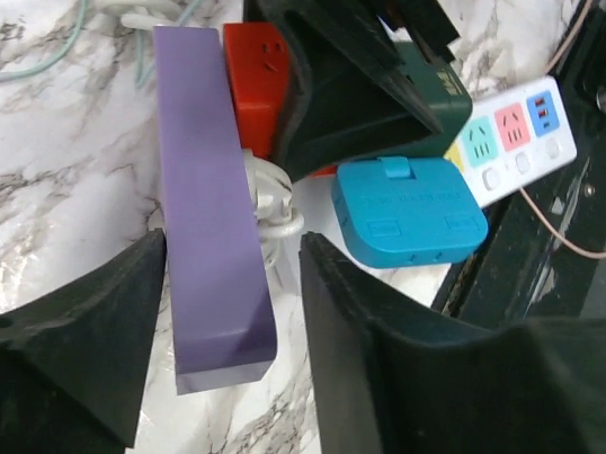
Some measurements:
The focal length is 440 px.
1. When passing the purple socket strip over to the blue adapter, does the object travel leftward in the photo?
No.
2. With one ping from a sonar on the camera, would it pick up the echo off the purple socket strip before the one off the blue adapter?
Yes.
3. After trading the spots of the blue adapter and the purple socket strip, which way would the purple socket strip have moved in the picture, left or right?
Right.
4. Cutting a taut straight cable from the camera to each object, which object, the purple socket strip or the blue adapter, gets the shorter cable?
The purple socket strip.
